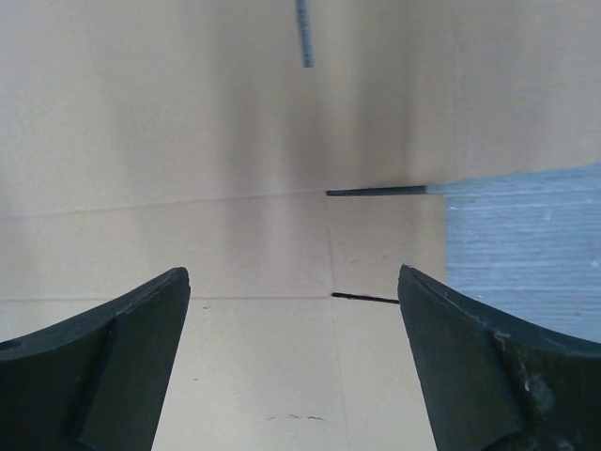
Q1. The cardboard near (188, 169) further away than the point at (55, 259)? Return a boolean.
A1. false

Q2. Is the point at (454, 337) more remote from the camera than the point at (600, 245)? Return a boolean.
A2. false

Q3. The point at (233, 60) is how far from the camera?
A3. approx. 18.2cm

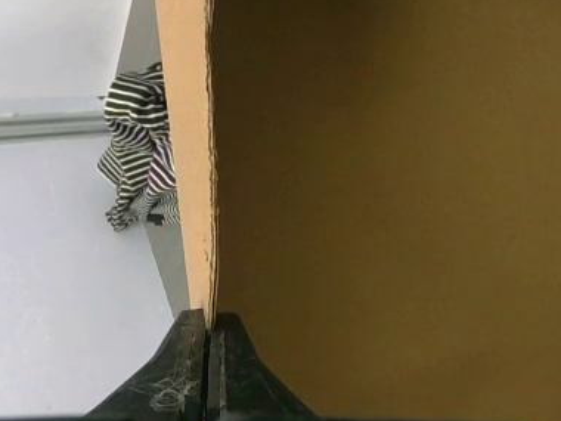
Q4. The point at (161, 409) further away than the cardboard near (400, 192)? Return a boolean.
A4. false

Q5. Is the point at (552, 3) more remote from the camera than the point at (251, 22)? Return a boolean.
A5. true

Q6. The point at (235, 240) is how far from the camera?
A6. approx. 17.9cm

